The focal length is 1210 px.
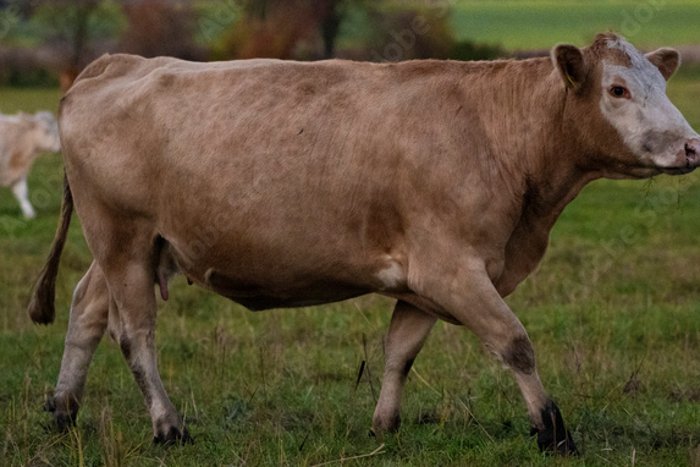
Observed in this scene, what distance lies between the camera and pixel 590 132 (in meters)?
5.94

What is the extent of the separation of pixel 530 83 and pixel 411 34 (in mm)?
35240

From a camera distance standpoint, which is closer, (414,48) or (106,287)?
(106,287)

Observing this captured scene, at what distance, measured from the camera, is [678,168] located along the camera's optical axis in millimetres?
5674

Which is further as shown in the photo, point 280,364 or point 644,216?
point 644,216

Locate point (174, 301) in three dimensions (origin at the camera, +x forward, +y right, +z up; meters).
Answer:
(10.59, -1.54, -0.59)

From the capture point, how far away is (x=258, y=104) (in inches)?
247

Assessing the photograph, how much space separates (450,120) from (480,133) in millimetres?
168

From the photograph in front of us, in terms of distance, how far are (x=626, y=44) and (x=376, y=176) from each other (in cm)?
137

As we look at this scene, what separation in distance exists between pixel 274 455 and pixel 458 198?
4.95 ft

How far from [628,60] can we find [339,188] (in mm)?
1539

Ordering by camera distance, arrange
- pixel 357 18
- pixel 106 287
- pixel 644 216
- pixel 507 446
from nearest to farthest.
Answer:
pixel 507 446
pixel 106 287
pixel 644 216
pixel 357 18

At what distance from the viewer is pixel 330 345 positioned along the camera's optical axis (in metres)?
8.68

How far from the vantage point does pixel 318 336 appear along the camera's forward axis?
8948mm

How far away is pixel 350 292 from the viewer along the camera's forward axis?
6.30m

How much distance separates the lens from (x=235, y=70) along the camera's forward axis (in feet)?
21.3

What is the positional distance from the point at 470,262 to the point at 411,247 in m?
0.31

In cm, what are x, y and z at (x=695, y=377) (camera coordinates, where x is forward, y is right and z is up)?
(732, 208, -86)

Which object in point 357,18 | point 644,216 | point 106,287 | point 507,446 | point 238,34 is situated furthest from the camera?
point 357,18

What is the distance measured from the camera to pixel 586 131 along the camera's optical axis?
5953 millimetres

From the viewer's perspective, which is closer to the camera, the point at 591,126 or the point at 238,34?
the point at 591,126

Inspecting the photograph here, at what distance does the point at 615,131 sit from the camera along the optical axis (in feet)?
19.2

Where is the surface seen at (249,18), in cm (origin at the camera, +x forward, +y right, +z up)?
(4040, -335, 716)
